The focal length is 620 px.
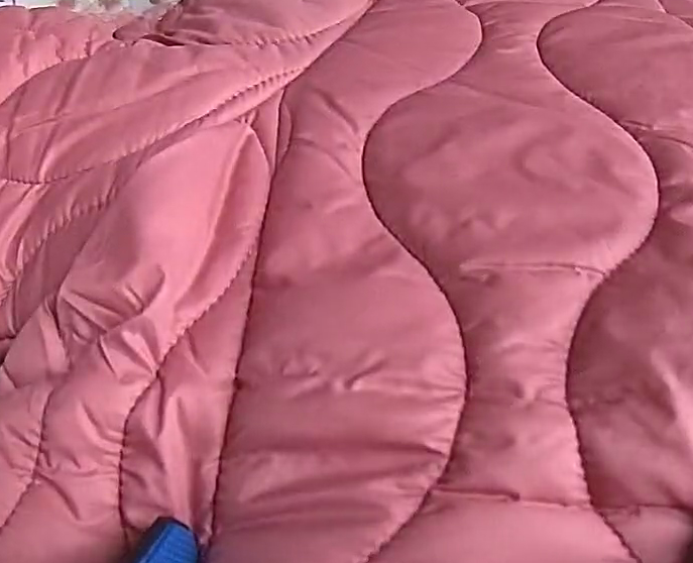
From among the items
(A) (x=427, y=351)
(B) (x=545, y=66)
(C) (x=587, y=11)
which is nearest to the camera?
(A) (x=427, y=351)

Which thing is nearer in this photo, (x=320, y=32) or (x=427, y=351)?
(x=427, y=351)

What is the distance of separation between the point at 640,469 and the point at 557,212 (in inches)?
2.71

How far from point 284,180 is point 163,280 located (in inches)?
1.78

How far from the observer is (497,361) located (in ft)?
0.382

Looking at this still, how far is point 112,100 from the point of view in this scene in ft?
0.594

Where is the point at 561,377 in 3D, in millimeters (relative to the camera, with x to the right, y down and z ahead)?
(40, 18, 112)

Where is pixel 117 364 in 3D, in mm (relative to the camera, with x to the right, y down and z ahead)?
(-47, 16, 122)

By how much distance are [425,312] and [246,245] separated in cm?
4.6

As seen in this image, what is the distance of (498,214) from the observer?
14.5 centimetres

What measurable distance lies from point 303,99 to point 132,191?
0.066m

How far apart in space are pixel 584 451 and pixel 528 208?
0.066 meters

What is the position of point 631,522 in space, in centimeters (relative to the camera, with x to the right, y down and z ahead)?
(4.6, 4.0, 9.0)

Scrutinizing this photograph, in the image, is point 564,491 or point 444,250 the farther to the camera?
point 444,250

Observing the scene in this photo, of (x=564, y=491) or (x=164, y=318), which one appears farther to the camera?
(x=164, y=318)

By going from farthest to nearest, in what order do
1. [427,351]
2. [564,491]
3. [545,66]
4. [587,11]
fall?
[587,11] > [545,66] > [427,351] > [564,491]

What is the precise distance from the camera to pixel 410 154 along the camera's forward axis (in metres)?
0.165

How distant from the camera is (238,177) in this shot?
0.523 ft

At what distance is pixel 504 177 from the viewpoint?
6.09 inches

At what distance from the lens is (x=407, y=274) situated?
0.135m

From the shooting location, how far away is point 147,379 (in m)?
0.120

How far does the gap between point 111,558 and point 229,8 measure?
211mm

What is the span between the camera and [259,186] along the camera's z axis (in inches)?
6.27
